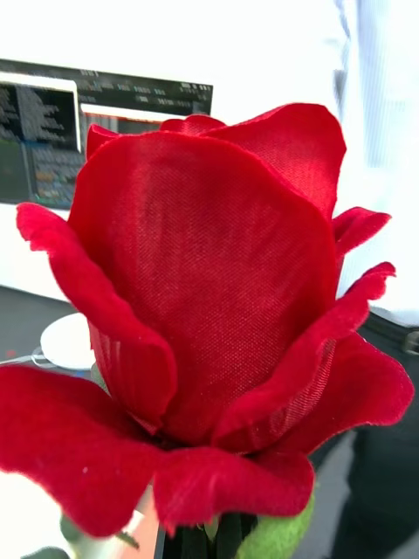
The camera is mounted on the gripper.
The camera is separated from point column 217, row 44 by 5 ft.
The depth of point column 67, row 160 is 5 ft.
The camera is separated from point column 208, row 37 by 5 ft.
